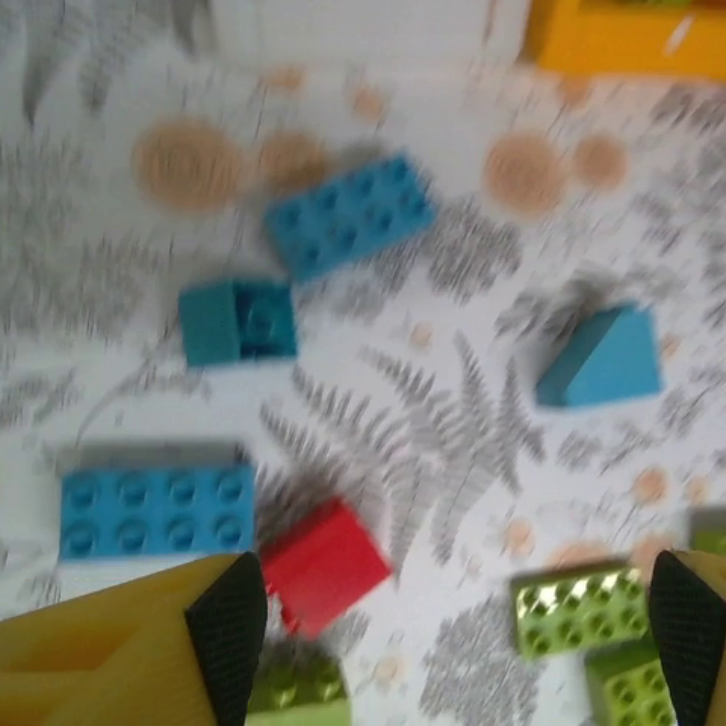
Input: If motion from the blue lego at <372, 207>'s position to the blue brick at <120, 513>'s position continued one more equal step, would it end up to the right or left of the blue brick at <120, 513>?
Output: Left.
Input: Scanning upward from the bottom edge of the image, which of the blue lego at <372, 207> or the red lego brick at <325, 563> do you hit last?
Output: The blue lego.
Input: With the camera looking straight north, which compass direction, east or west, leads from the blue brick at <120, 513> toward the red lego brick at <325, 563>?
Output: East.
